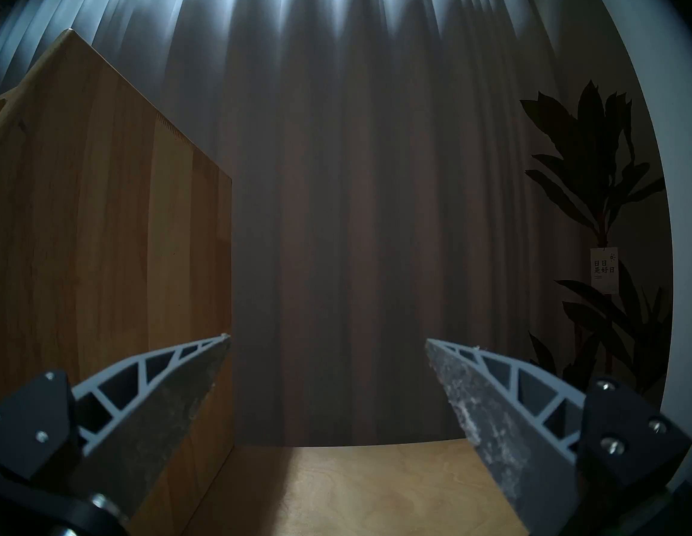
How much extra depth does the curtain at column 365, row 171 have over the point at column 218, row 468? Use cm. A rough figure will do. 62 centimeters.
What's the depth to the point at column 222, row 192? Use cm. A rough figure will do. 35 centimeters.
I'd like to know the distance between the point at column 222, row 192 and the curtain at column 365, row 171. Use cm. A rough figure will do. 68 centimeters.
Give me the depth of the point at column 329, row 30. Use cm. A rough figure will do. 98 centimeters.
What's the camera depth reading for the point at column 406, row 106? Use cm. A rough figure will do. 97 centimeters.
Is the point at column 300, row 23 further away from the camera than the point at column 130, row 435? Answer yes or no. Yes.
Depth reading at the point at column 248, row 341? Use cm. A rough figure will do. 90 centimeters.
